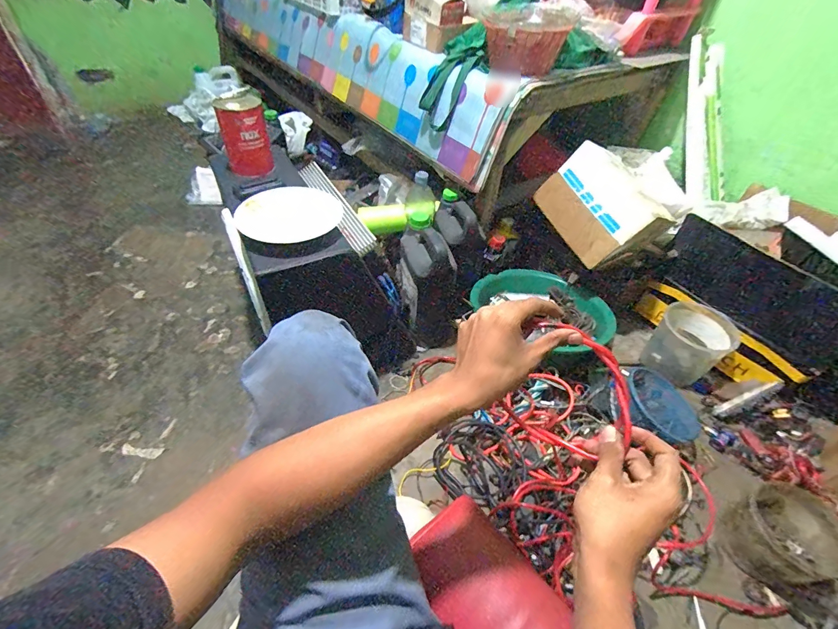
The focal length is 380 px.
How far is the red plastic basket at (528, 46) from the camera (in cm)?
85.9
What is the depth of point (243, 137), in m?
0.828
